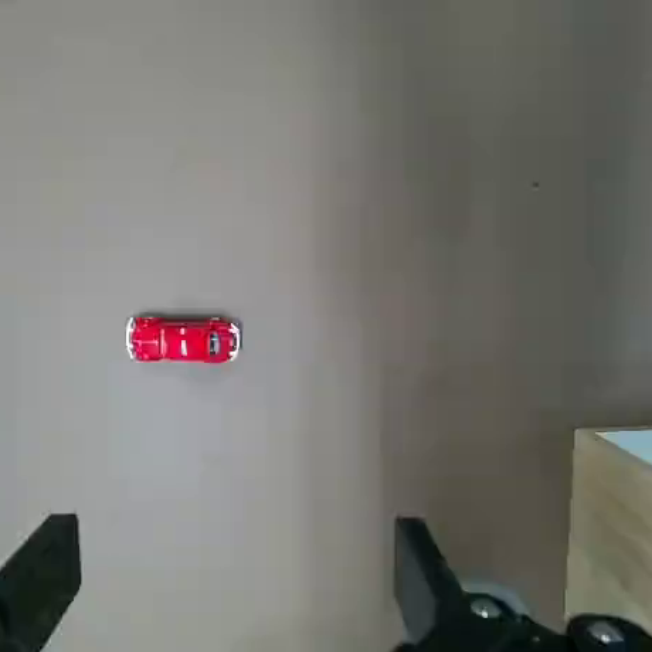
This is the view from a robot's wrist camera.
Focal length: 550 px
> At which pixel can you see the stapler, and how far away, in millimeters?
I don't see the stapler anywhere in the frame.
> Find the car and give the pixel.
(183, 340)
